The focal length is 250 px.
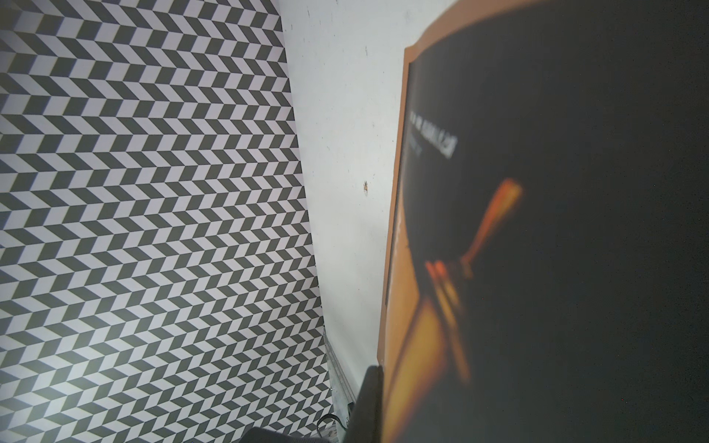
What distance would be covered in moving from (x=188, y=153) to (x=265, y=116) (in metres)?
0.146

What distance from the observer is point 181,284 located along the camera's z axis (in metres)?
0.463

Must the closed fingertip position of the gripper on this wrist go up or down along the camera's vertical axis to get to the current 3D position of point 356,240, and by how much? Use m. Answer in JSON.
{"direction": "up", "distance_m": 0.037}

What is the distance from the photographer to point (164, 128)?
0.408 meters

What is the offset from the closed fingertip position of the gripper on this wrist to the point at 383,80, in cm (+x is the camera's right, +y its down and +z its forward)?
(1.4, -14.9, 8.2)

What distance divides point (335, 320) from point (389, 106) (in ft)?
1.201

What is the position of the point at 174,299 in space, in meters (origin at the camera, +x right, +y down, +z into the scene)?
(-0.353, 0.126, 0.463)

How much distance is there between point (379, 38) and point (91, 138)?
1.525ft

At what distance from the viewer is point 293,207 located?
521 millimetres

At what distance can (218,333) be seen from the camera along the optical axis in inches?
19.94

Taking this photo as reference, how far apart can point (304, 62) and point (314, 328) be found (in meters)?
0.509

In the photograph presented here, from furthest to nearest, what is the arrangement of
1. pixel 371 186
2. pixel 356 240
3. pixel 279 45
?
1. pixel 279 45
2. pixel 356 240
3. pixel 371 186

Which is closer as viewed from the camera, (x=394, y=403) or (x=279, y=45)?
(x=394, y=403)

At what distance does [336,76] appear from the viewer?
0.841ft

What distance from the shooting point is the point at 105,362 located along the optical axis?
43.7 cm

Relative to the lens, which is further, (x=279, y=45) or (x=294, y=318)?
(x=294, y=318)

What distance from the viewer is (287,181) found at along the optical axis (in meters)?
0.507

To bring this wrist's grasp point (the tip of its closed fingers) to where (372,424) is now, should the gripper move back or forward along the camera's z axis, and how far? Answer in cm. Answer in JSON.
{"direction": "back", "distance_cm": 2.8}

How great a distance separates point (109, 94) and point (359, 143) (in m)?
0.416

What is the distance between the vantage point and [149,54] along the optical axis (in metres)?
0.383

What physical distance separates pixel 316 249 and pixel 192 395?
376mm

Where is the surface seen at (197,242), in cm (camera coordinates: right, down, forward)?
(-30.9, 2.6, 46.1)

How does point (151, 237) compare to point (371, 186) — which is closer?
point (371, 186)

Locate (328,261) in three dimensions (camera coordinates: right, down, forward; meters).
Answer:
(-0.060, 0.056, 0.433)

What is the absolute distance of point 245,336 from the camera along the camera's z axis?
52.9 cm

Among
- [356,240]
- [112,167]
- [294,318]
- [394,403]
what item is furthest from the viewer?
[294,318]

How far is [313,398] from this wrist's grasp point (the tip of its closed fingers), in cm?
65.7
